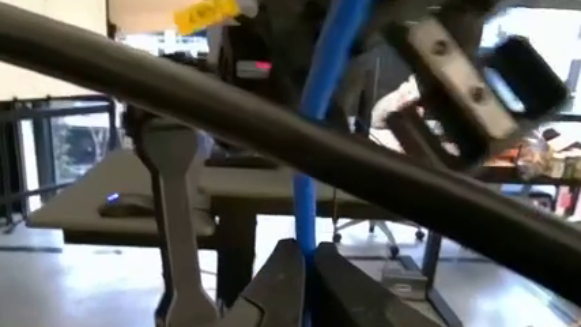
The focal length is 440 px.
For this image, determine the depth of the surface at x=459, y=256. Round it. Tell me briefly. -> Around 295 cm.
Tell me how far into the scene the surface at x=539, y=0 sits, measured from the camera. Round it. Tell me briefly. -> Depth: 344 cm.
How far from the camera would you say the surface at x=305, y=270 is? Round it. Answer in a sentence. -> It's roughly 9 cm from the lens.
